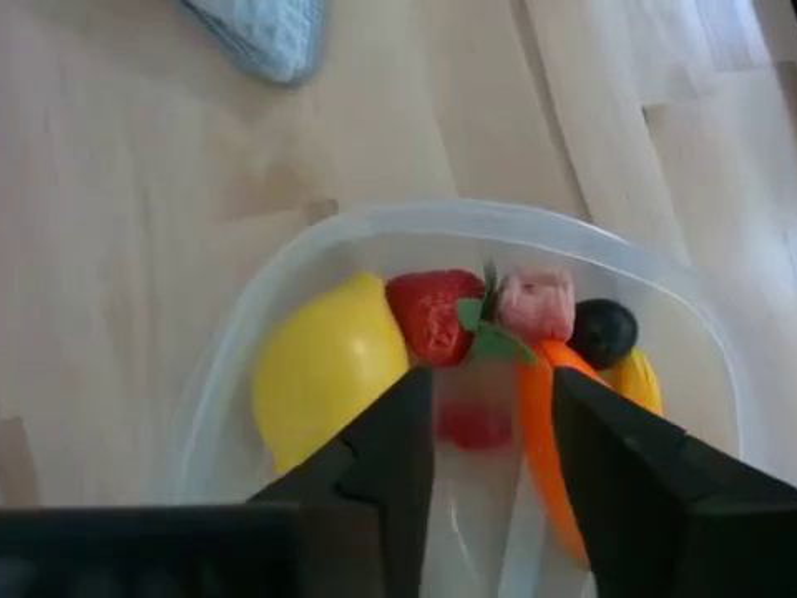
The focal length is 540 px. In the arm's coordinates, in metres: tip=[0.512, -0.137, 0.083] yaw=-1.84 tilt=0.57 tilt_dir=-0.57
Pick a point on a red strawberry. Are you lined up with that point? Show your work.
Red strawberry: pixel (434, 316)
Going straight down, the gripper lands at: (440, 394)
Offset right in the image ≈ -0.007 m
Offset up in the image ≈ 0.023 m
Image right, in the arm's axes = (cos(yaw), sin(yaw)) = (cos(-1.84), sin(-1.84)) = (-0.266, -0.964)
Image up, in the arm's axes = (-sin(yaw), cos(yaw)) = (0.964, -0.266)
Move = offset right × image right + offset up × image up = -0.007 × (-0.266, -0.964) + 0.023 × (0.964, -0.266) = (0.024, 0.001) m
Goal = tip + move = (0.512, -0.137) + (0.024, 0.001) = (0.536, -0.136) m
Distance to move = √(0.024² + 0.001²) = 0.024 m
Lined up (within 0.02 m)? 0.024 ≥ 0.02, so no
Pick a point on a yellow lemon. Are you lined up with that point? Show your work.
Yellow lemon: pixel (327, 356)
Going straight down, the gripper lands at: (440, 394)
Offset right in the image ≈ -0.037 m
Offset up in the image ≈ 0.010 m
Image right, in the arm's axes = (cos(yaw), sin(yaw)) = (cos(-1.84), sin(-1.84)) = (-0.266, -0.964)
Image up, in the arm's axes = (-sin(yaw), cos(yaw)) = (0.964, -0.266)
Move = offset right × image right + offset up × image up = -0.037 × (-0.266, -0.964) + 0.010 × (0.964, -0.266) = (0.019, 0.033) m
Goal = tip + move = (0.512, -0.137) + (0.019, 0.033) = (0.531, -0.104) m
Distance to move = √(0.019² + 0.033²) = 0.038 m
Lined up (within 0.02 m)? 0.038 ≥ 0.02, so no
